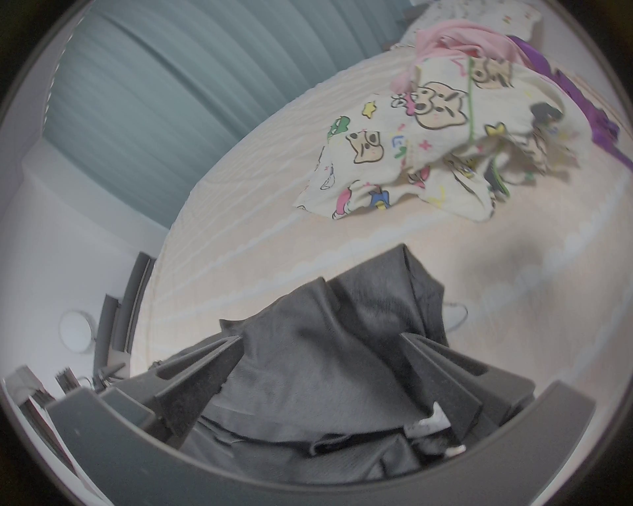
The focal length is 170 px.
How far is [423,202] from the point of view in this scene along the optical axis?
0.425 ft

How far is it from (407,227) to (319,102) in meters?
0.557

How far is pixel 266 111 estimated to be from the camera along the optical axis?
1.036 metres

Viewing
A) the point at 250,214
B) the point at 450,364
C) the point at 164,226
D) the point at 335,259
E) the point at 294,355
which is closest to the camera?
the point at 450,364

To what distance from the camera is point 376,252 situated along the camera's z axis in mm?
135

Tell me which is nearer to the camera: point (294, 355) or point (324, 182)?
point (294, 355)

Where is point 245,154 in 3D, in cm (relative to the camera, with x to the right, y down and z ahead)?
(-27.8, -38.7, 58.3)

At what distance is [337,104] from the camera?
352mm

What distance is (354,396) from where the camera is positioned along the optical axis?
0.093 meters

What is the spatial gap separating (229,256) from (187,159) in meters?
1.740

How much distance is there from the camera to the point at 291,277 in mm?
174

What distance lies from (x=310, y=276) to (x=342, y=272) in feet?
0.128

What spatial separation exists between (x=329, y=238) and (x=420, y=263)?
0.290 feet

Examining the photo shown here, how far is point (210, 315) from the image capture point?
0.232 m

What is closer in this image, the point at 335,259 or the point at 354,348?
the point at 354,348

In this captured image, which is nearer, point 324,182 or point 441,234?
point 441,234

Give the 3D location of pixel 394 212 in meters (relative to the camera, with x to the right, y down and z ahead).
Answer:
(0.070, -0.036, 0.141)

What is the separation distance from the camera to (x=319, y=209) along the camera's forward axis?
0.619ft

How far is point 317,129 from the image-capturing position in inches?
12.56

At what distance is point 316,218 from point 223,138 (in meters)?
1.567

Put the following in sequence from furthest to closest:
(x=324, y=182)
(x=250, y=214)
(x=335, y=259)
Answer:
(x=250, y=214)
(x=324, y=182)
(x=335, y=259)

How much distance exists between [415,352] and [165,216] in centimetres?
277.4

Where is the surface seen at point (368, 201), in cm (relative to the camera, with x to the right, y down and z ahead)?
(4.6, -4.6, 14.4)
